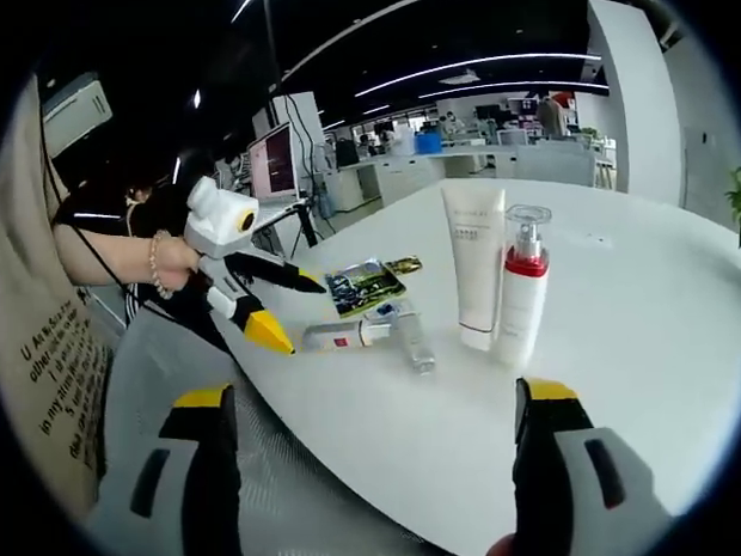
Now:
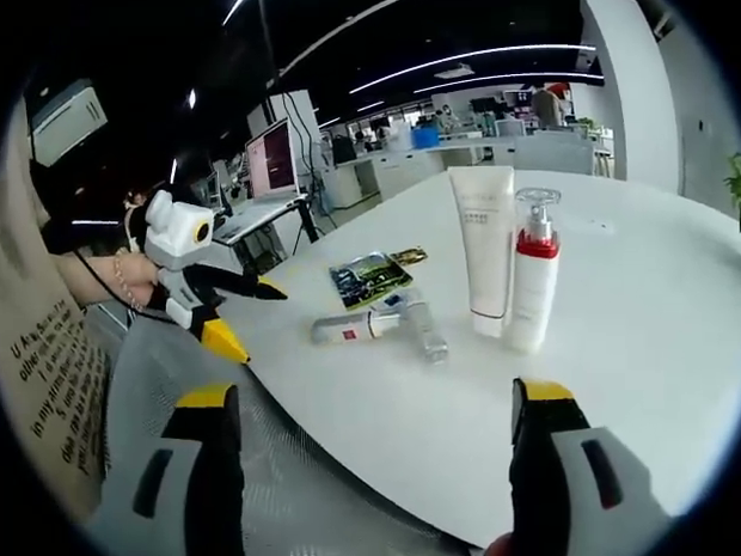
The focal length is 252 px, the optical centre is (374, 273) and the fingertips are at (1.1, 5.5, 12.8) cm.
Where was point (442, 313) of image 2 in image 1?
[432, 325]
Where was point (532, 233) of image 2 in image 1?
[521, 252]
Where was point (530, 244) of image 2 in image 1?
[518, 262]
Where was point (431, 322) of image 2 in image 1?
[420, 334]
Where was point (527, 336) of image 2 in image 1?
[514, 351]
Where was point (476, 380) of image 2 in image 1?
[464, 392]
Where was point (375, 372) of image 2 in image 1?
[365, 381]
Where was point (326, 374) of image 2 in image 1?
[318, 381]
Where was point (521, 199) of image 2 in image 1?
[511, 217]
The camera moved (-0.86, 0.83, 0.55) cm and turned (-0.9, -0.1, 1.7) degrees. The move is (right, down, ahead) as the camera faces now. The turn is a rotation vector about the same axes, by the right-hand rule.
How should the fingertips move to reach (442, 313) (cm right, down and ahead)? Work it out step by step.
In image 1: (432, 325)
Lens distortion: small
Without the rotation = (432, 325) rotated by (0.9, 0.1, -1.7) degrees = (434, 319)
Parallax in x = 434 − 442 = -8 px, too small to triangulate
Depth ≈ 32.1 cm
Right of the camera ≈ 9.0 cm
Down from the camera ≈ 5.3 cm
Offset = (right, down, depth) − fingertips = (9.0, 5.3, 32.1) − (1.1, 5.5, 12.8) = (7.9, -0.2, 19.3) cm
Between the fingers? no
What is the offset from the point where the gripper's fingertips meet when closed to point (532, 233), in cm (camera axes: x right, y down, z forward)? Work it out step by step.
In image 1: (521, 252)
Lens distortion: too large to triangulate
Depth ≈ 17.2 cm
Right of the camera ≈ 12.7 cm
Down from the camera ≈ -3.2 cm
Offset = (right, down, depth) − fingertips = (12.7, -3.2, 17.2) − (1.1, 5.5, 12.8) = (11.6, -8.7, 4.4) cm
Between the fingers? no
